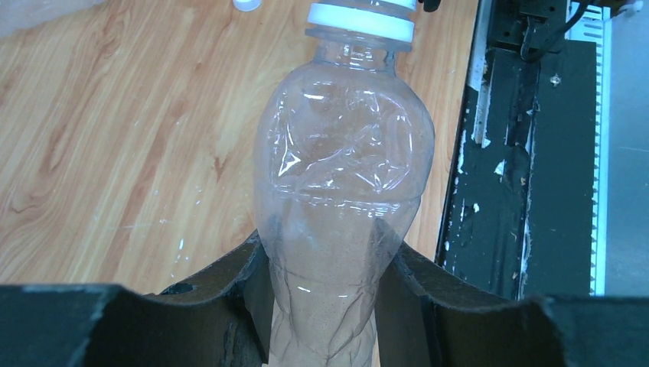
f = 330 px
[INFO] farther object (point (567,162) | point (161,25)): point (161,25)
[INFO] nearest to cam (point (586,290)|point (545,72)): point (586,290)
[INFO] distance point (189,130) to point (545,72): 34.5cm
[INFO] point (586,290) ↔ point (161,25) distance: 46.6cm
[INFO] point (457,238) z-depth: 27.9cm
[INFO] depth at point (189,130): 31.1cm
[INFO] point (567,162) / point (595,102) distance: 7.0cm
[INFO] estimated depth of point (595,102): 30.6cm
